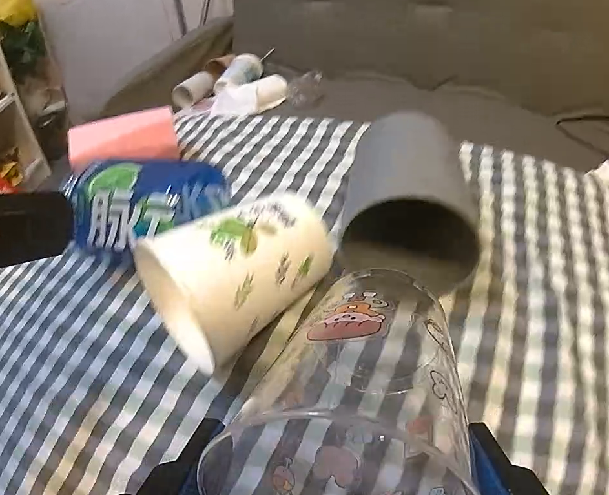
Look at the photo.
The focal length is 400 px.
Can you tell how far point (x=539, y=420) is from the camera? A rough figure will do. Tell me briefly. Estimated at 15 cm.
I need the depth offset of point (x=456, y=37) relative to the checked tablecloth at (x=603, y=340), please. A rough figure will do. Tell me briefly. 67 cm behind.
Is the separation between point (x=90, y=228) and the camera under 9 cm? No
What's the camera's distance to point (x=132, y=310)? A rough figure will do. Tell me briefly. Maybe 23 cm.
What's the distance from my viewpoint to point (x=248, y=259)? A rough figure will do. Tell me briefly. Approximately 17 cm.
